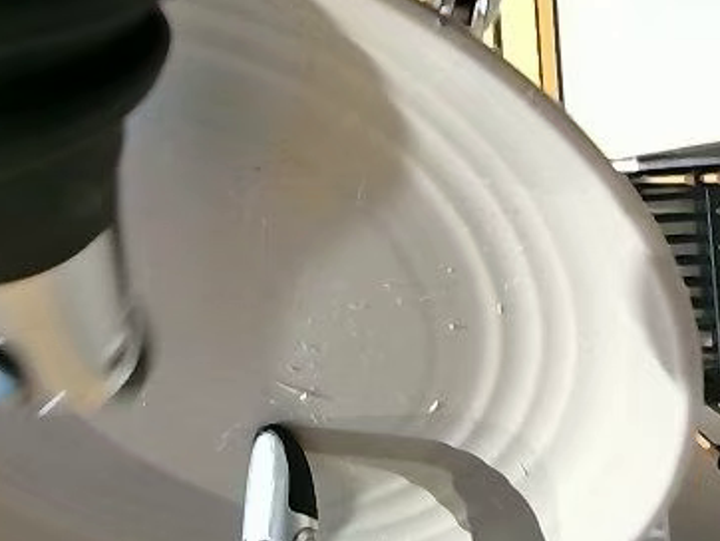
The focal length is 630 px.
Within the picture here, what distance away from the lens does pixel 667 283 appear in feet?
0.417

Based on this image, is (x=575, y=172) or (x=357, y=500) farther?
(x=357, y=500)

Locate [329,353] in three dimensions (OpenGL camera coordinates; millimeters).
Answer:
(-8, -21, -161)

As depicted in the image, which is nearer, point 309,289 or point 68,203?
point 68,203

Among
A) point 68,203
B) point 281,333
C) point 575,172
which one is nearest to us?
point 68,203

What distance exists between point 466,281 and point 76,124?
3.56 inches

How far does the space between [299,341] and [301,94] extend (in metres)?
0.066

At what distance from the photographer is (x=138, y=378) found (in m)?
0.169

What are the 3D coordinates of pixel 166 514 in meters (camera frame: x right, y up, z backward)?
(-0.058, -0.073, -0.189)

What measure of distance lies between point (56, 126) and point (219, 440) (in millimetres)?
135

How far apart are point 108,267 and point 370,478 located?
110 millimetres

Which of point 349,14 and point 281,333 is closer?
point 349,14

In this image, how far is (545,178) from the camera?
0.115 m

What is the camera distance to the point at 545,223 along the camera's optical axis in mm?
122

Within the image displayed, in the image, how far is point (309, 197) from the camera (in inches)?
5.51

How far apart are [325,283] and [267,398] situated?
0.136 feet

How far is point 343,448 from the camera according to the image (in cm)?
17.7

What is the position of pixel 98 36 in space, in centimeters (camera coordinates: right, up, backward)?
(-2.5, 2.3, -5.7)

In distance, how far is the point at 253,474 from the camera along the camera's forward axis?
17.4cm

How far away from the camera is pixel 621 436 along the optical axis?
14.0cm

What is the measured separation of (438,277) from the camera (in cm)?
13.9

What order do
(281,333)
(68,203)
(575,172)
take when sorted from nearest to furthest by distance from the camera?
(68,203) < (575,172) < (281,333)

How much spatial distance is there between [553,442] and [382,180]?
0.071m
